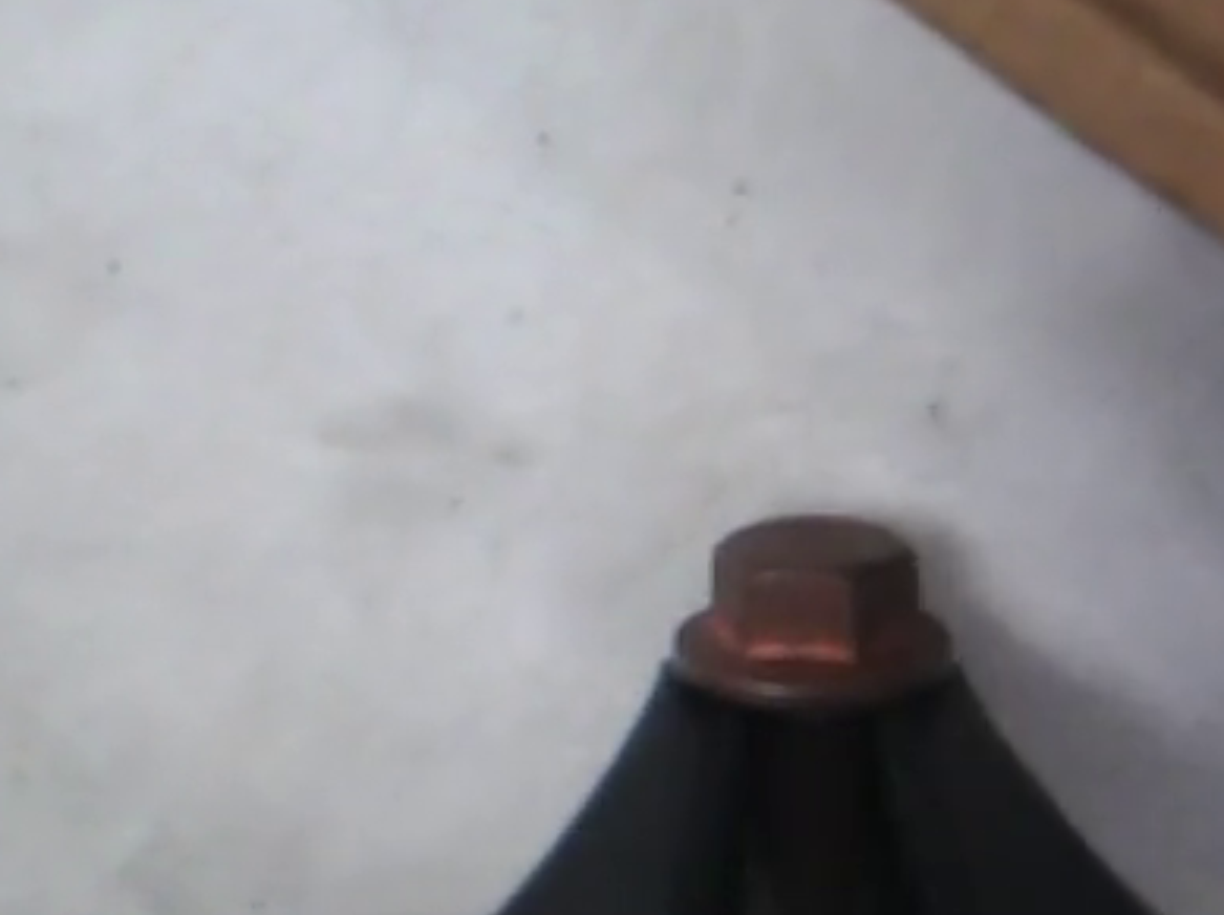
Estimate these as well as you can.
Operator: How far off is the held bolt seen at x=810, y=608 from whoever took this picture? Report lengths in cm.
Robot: 11.2
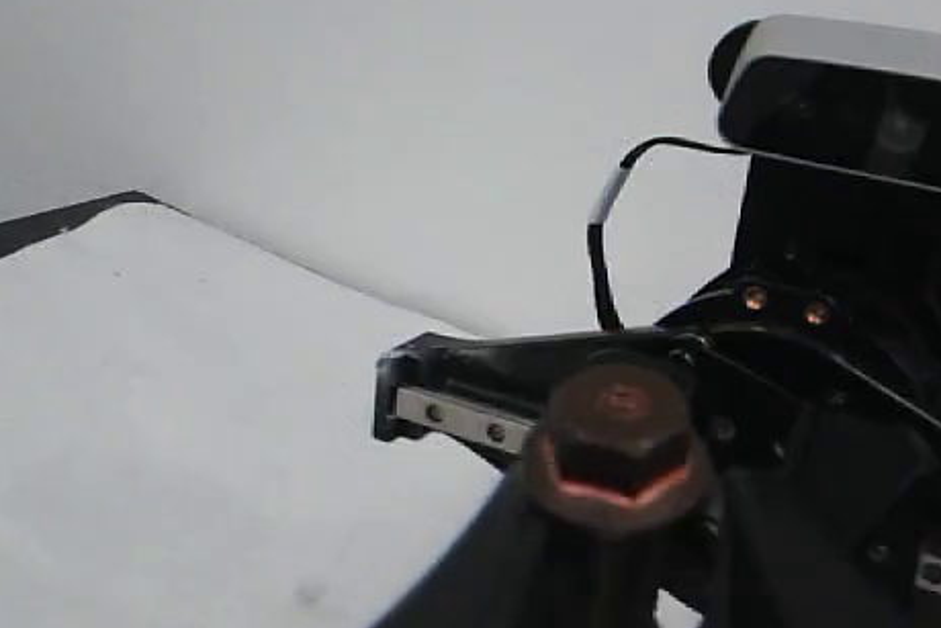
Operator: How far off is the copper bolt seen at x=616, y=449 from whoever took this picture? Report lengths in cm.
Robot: 10.2
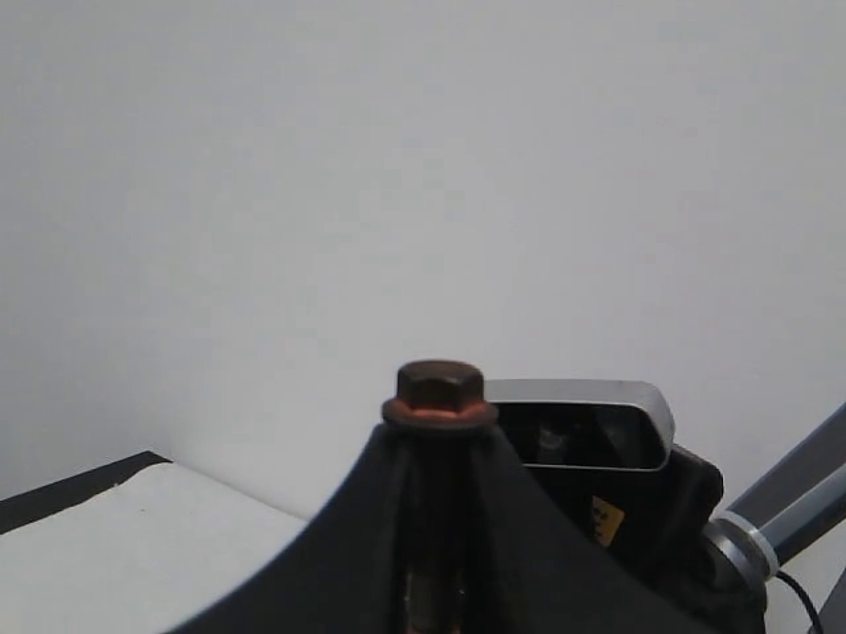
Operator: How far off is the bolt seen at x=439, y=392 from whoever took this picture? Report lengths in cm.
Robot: 10.6
